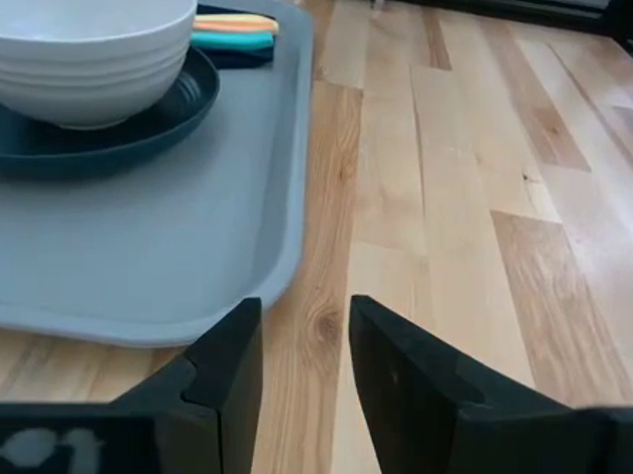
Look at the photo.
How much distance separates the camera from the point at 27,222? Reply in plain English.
From where the picture was taken, the point at 27,222 is about 22.9 centimetres away.
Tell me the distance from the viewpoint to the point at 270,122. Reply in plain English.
From the viewpoint of this photo, the point at 270,122 is 34.5 centimetres away.
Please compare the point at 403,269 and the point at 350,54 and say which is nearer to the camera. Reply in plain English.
From the camera's viewpoint, the closer of the point at 403,269 and the point at 350,54 is the point at 403,269.
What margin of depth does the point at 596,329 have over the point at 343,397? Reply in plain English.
The point at 596,329 sits deeper in the scene than the point at 343,397, by 5.5 centimetres.
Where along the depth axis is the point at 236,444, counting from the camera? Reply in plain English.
From the viewpoint of this photo, the point at 236,444 is 6.5 centimetres away.
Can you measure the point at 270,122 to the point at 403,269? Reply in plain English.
The segment joining the point at 270,122 and the point at 403,269 has a length of 15.9 centimetres.
